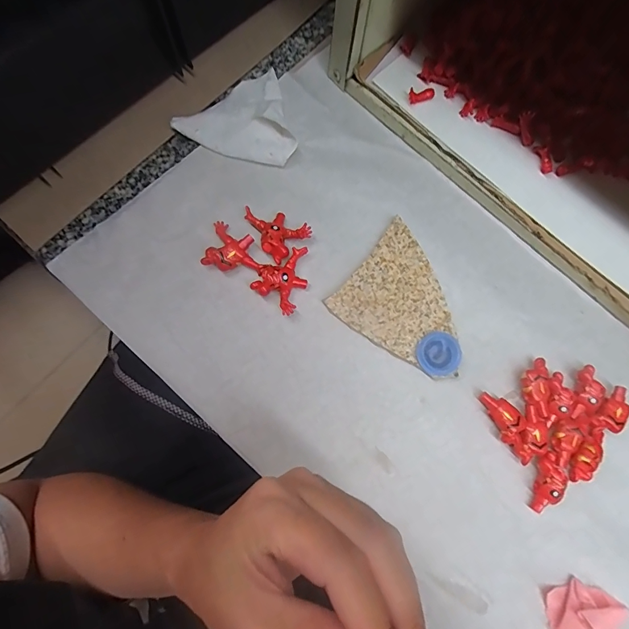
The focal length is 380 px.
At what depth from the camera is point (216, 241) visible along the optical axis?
0.268 m

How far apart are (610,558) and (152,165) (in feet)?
1.353

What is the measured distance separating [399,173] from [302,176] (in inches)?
3.01

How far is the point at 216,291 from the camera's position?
266 millimetres

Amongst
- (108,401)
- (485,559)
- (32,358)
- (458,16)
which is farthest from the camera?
(32,358)

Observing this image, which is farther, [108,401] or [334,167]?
[108,401]

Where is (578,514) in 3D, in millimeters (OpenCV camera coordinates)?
(172, 131, 246)

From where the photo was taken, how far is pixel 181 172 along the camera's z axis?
0.280 m

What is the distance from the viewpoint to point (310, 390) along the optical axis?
25.5 cm

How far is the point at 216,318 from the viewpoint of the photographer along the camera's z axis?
0.263m

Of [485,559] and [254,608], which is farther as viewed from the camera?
[485,559]

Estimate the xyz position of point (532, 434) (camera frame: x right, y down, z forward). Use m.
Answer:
(0.142, 0.078, 0.245)

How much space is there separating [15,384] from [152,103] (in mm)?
1096

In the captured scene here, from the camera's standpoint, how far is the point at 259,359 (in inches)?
10.16

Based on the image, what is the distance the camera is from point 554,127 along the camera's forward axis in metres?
0.271

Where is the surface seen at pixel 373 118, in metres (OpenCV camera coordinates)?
(0.047, -0.155, 0.296)

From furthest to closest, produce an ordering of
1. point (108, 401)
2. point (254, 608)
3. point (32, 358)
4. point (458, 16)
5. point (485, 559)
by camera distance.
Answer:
1. point (32, 358)
2. point (108, 401)
3. point (458, 16)
4. point (485, 559)
5. point (254, 608)

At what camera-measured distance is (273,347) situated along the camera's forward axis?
260 millimetres

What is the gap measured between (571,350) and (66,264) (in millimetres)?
364

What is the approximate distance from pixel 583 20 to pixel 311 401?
0.339 metres

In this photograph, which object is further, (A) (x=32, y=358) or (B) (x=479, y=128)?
(A) (x=32, y=358)

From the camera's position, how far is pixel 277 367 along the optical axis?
0.255 metres

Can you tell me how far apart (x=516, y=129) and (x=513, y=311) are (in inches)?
5.29
